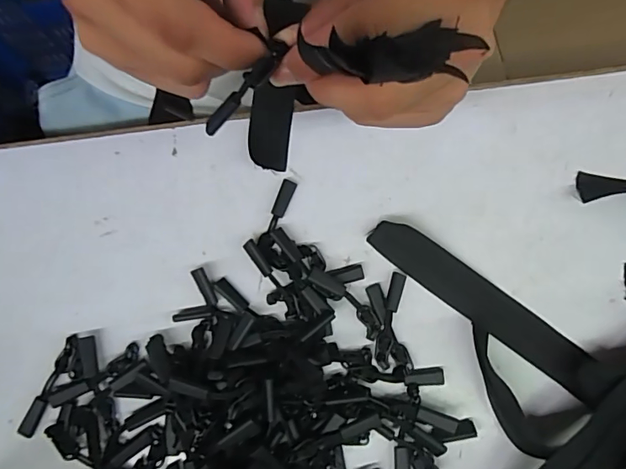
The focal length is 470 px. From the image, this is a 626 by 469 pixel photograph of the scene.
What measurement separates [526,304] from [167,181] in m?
0.236

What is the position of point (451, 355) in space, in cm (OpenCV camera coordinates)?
(8.4, 7.4, 28.4)

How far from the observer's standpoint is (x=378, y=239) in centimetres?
28.9

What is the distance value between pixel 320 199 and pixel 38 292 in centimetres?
18.2

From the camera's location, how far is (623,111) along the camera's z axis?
0.308m

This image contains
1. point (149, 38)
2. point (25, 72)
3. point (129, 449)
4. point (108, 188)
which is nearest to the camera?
point (149, 38)

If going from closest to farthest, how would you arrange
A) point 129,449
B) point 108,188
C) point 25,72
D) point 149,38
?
point 149,38, point 129,449, point 108,188, point 25,72

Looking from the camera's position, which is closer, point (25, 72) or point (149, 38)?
point (149, 38)

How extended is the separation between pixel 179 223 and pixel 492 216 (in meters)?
0.196

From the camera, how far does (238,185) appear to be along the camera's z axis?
29.5cm

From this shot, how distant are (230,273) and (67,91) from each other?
236 mm

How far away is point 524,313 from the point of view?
287mm

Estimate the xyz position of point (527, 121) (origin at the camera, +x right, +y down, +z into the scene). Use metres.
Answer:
(0.140, -0.074, 0.306)

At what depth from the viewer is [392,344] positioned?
27.8 centimetres

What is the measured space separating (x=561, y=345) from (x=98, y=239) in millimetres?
290

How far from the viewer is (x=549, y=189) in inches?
11.76

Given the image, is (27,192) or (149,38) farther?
(27,192)

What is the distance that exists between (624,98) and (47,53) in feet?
4.137

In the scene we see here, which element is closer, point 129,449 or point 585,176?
point 129,449

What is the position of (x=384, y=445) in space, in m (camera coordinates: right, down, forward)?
(0.042, 0.123, 0.275)

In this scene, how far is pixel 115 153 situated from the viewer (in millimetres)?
299

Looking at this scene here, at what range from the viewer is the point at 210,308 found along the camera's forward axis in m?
0.281

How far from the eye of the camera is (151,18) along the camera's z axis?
0.168m
